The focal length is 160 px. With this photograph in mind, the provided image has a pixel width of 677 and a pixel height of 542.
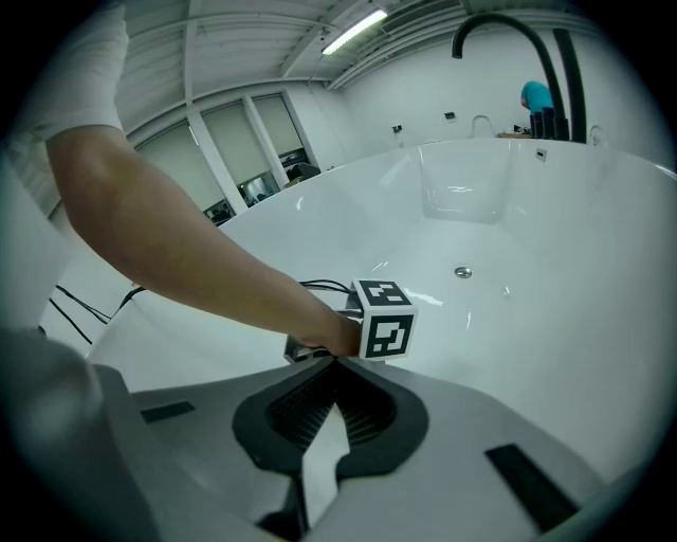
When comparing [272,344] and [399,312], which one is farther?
[272,344]

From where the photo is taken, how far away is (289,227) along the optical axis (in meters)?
0.48

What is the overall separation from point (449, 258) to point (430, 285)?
0.18 meters

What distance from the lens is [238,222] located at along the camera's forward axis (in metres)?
0.39

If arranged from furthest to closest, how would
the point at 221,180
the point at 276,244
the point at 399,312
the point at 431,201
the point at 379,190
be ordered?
the point at 221,180
the point at 431,201
the point at 379,190
the point at 276,244
the point at 399,312

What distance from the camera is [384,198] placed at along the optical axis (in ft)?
2.32

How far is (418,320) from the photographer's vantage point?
449mm

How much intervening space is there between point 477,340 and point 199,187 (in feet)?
10.83

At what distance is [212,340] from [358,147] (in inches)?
171.25

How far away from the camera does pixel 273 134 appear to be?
87.84 inches

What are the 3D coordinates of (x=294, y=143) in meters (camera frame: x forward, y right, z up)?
(2.513, -0.841, 2.644)

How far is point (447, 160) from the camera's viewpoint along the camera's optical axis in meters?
0.71

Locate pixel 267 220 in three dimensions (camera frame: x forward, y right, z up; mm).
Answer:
(435, -209, 172)

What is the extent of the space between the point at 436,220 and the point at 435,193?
0.602 feet

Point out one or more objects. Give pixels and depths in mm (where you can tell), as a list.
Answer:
- black faucet (546, 58)
- fitting (461, 272): 514 mm

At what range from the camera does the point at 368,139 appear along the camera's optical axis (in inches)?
116.87

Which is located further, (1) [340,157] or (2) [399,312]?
(1) [340,157]

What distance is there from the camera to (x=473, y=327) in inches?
13.63
